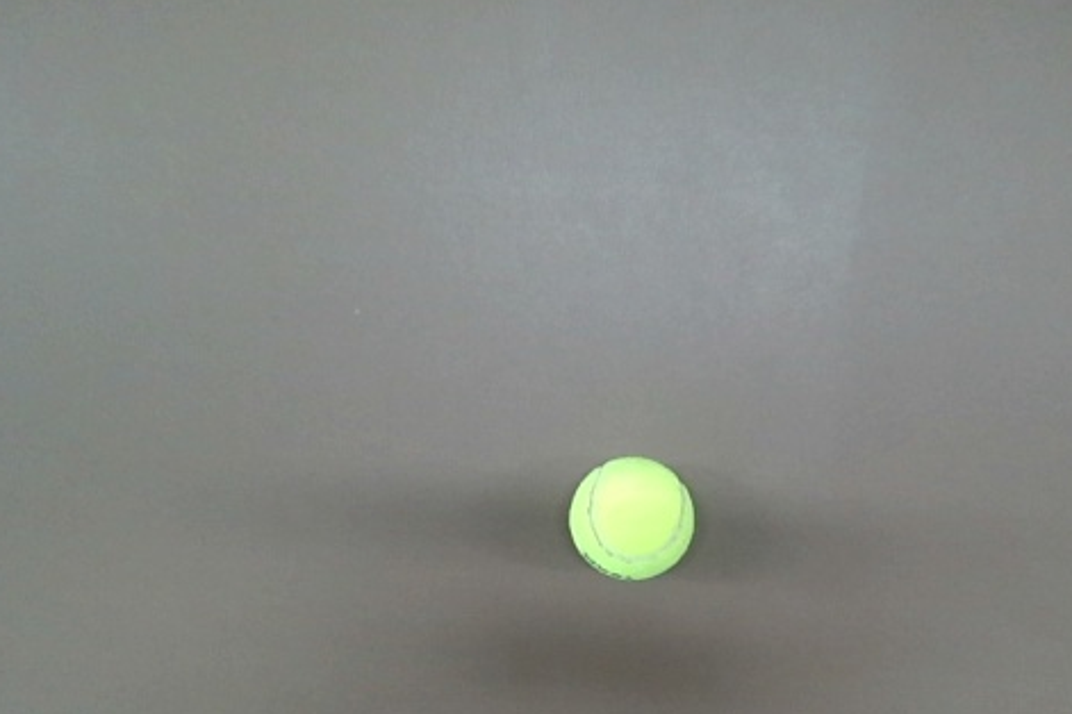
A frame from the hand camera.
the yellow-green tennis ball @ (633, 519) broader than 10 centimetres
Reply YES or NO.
NO.
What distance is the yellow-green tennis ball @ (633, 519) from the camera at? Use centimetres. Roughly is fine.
The camera is 46 centimetres from the yellow-green tennis ball @ (633, 519).
